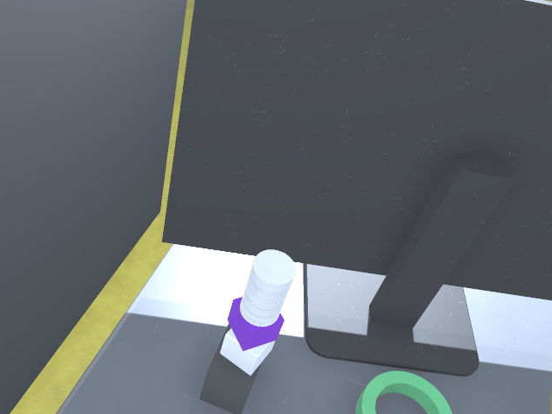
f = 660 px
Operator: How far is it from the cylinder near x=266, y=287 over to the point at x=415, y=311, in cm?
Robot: 29 cm
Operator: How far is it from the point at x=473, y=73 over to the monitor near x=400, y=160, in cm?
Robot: 12 cm
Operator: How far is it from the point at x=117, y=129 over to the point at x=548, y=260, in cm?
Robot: 89 cm
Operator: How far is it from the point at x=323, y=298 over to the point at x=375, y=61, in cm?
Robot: 36 cm
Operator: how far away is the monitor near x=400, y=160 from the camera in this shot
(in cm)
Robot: 66 cm
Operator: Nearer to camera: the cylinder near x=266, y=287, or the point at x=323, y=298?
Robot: The cylinder near x=266, y=287
